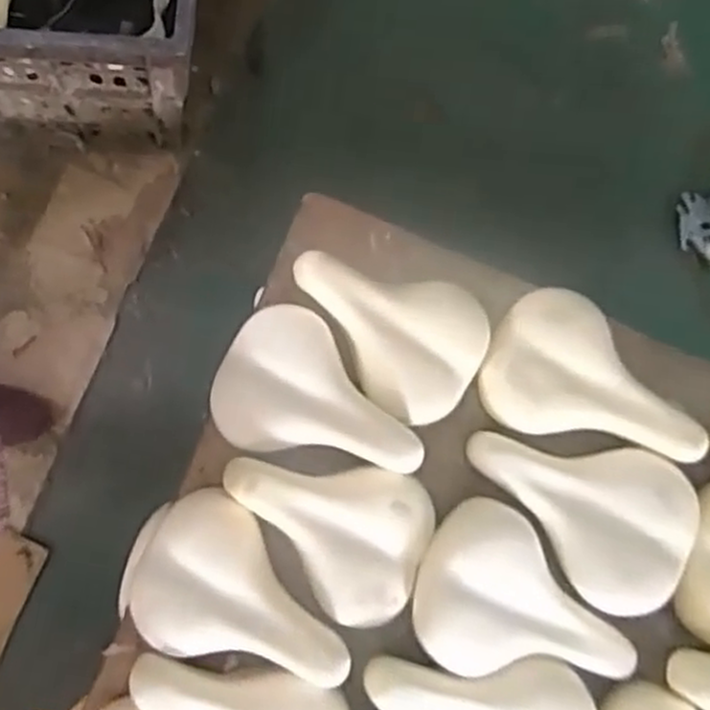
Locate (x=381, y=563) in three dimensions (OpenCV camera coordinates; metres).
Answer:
(0.020, 0.223, 0.922)

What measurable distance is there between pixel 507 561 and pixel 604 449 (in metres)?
0.177

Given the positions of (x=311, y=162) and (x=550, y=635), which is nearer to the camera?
(x=550, y=635)

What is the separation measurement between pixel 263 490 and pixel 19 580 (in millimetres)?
522

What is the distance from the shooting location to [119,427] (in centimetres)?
118.7

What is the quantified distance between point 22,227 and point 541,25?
986 millimetres

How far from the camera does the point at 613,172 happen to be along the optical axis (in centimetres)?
141.0

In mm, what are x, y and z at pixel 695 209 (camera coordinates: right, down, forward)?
(535, -248, 1342)

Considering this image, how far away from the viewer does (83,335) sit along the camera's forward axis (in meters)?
1.183

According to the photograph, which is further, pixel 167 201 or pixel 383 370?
pixel 167 201

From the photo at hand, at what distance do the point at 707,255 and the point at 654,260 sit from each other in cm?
8.2

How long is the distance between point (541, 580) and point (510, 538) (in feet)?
0.179

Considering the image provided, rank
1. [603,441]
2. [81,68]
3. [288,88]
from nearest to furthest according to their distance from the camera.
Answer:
[81,68] → [603,441] → [288,88]

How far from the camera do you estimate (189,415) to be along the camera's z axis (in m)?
1.178

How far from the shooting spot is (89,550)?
1.139 metres

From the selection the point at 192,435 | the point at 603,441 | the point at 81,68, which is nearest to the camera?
the point at 81,68

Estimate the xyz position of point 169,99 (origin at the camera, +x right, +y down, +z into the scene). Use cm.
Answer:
(-25.2, -34.7, 97.5)

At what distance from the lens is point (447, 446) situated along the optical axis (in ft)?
3.317

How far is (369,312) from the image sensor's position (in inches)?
35.90

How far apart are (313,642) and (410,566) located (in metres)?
0.133

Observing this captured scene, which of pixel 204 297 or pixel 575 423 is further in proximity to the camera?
pixel 204 297

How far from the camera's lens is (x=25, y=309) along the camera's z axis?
3.811 ft

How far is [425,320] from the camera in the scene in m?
0.933
